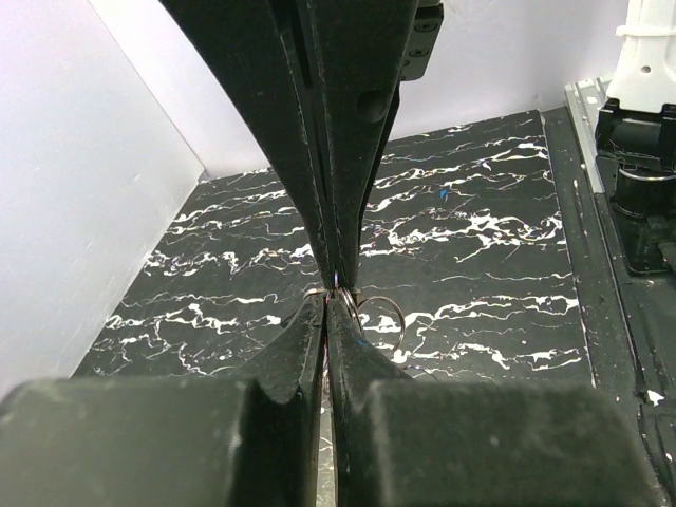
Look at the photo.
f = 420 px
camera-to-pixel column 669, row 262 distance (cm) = 39.6
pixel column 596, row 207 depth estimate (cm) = 48.8
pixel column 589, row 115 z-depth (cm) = 59.8
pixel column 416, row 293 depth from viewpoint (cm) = 50.0
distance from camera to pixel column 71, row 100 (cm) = 68.6
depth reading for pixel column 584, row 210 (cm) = 49.4
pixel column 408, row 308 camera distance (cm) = 48.8
